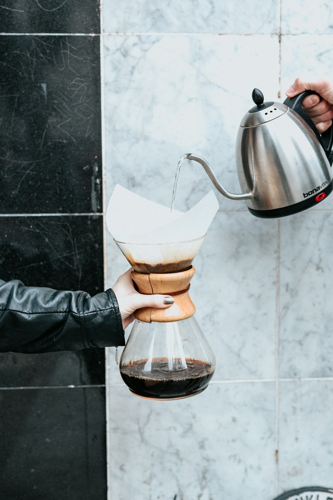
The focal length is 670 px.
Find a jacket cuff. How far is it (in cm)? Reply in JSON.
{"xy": [104, 321], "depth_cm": 91.0}
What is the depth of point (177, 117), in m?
1.144
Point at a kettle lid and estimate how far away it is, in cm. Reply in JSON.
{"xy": [262, 111], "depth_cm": 99.1}
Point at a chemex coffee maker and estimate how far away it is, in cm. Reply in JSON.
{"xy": [165, 272], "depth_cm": 87.5}
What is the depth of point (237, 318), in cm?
119.4
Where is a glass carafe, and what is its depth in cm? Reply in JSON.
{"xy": [166, 359], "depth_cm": 88.5}
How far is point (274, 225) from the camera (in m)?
1.183
